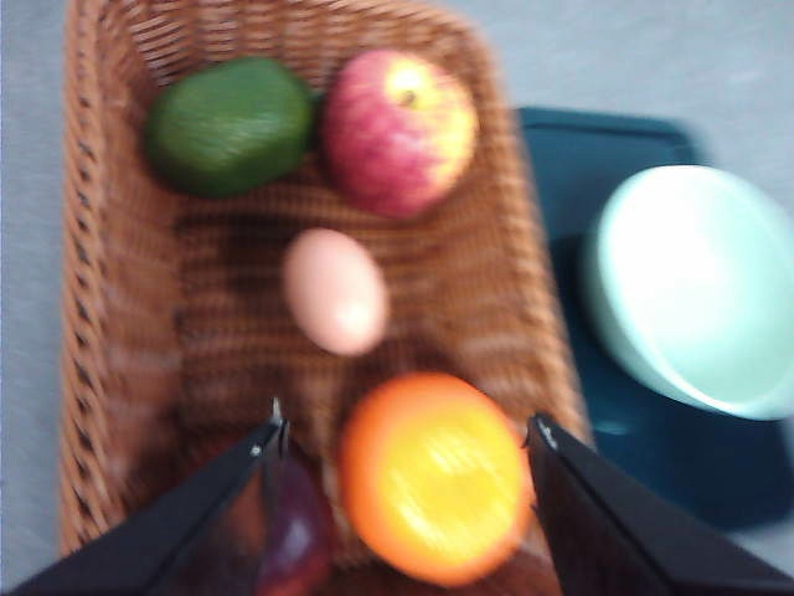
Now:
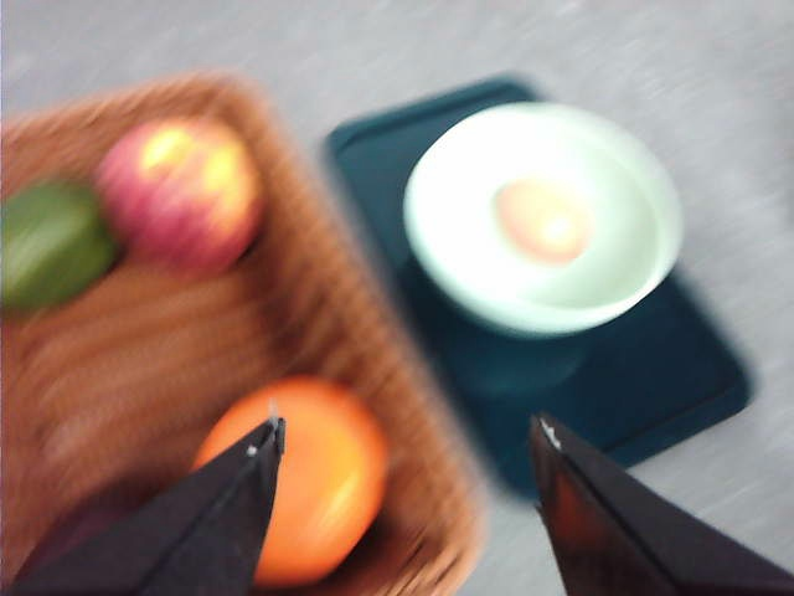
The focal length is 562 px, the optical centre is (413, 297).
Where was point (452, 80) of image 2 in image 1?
[623, 105]
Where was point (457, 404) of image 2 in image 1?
hidden
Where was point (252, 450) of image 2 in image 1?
on the gripper
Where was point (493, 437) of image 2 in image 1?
hidden
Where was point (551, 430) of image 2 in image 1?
on the gripper
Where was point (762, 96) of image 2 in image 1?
out of view
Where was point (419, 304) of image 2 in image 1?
hidden
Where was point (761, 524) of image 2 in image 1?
out of view
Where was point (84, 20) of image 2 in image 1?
out of view
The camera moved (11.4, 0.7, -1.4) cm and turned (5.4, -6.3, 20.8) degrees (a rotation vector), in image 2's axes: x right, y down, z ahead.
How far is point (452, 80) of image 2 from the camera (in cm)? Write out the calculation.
In image 1: (623, 105)
Lens distortion: small
With the camera's turn undone = (623, 105) rotated by (-5.4, 6.3, -20.8) degrees = (612, 82)
Disparity in x = 612 - 452 = 160 px
Pixels from centre = 612 - 413 = 199 px
Depth = (focal length * move right - pixels from centre * move ahead) / disparity = (562 * 11.4 - 199 * (-1.4)) / 160 = (6406.8 - (-278.6)) / 160 = 6685.4 / 160 = 41.8 cm
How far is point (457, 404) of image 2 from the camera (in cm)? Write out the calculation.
In image 1: hidden, so can't triangulate
Depth by eye: about 30.7 cm
